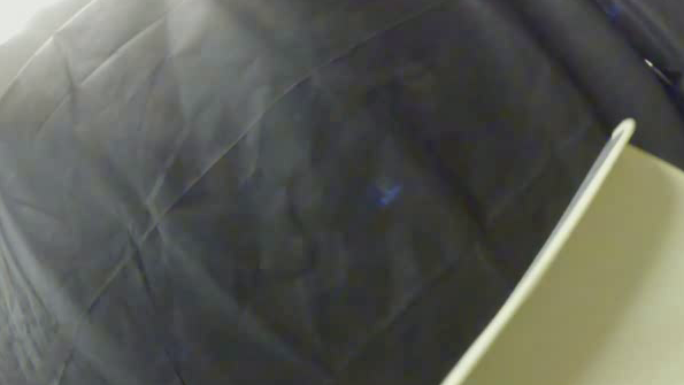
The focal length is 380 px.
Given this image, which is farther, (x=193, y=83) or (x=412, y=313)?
(x=193, y=83)

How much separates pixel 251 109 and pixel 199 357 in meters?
0.447

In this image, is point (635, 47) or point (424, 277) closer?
point (424, 277)

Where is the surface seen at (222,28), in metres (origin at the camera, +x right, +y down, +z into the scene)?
(-0.254, -0.358, 0.631)

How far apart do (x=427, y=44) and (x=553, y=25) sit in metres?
0.275

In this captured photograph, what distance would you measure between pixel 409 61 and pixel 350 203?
0.945ft

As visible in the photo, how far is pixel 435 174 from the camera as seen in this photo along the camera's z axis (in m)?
0.557

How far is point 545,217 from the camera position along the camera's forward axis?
1.752 ft

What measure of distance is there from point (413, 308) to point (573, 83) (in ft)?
1.774

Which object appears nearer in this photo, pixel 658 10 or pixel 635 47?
pixel 658 10

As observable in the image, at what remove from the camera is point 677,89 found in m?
0.590

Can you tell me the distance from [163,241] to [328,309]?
296mm

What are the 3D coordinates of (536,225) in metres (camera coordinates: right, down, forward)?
(0.302, 0.055, 0.532)

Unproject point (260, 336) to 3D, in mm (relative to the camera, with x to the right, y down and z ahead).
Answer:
(-136, 235, 525)

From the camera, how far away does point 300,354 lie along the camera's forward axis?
51.6 centimetres

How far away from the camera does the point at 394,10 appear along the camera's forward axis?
61.7 centimetres

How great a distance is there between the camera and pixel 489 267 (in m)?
0.524

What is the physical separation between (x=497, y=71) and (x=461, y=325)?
19.26 inches

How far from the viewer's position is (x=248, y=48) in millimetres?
616

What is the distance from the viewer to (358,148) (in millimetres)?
569

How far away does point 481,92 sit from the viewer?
580 millimetres
